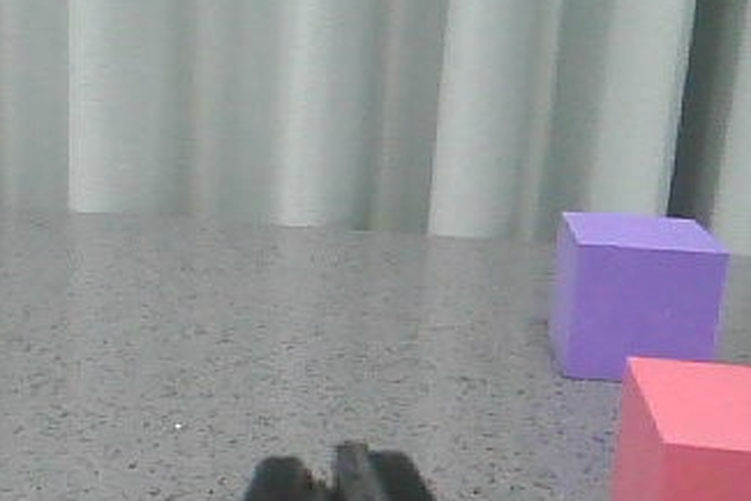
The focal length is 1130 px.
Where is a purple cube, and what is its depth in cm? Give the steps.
Pixel: (641, 278)
Opposite edges: (554, 292), (720, 305)
Apparent size = √((720 − 554)² + (305 − 292)²) = 167 px
Real size ≈ 6.8 cm
Depth = focal length × real size ÷ apparent size = 1130 × 6.8 ÷ 167 = 46.0 cm
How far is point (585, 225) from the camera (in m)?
0.497
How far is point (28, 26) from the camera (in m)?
0.725
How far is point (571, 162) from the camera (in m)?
0.727
